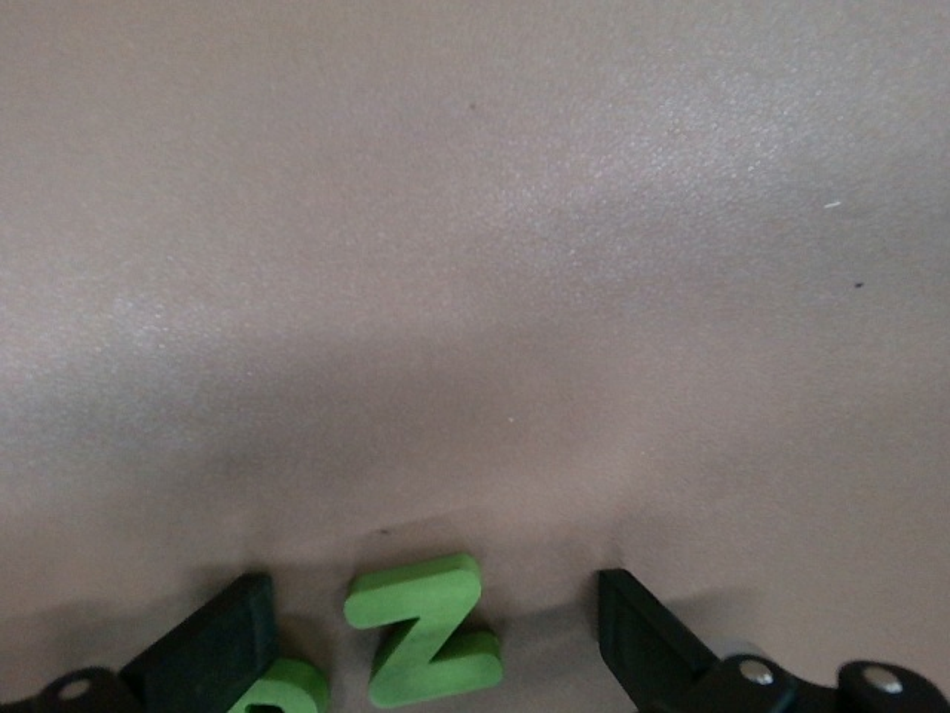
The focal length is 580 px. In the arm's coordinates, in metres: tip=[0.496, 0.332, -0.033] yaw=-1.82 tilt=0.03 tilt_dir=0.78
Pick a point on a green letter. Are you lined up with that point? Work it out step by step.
Green letter: pixel (423, 661)
Where the gripper would land: (440, 568)
Gap right in the image ~ -0.001 m
Gap up in the image ~ -0.007 m
Image right, in the arm's axes = (cos(yaw), sin(yaw)) = (cos(-1.82), sin(-1.82)) = (-0.247, -0.969)
Image up, in the arm's axes = (-sin(yaw), cos(yaw)) = (0.969, -0.247)
Move = gap right * image right + gap up * image up = -0.001 * (-0.247, -0.969) + (-0.007) * (0.969, -0.247) = (-0.007, 0.003) m
New position = tip + move = (0.496, 0.332) + (-0.007, 0.003) = (0.489, 0.335) m
Length of the move = sqrt((-0.007)**2 + 0.003**2) = 0.008 m
Lined up (within 0.02 m)? 0.008 < 0.02, so yes
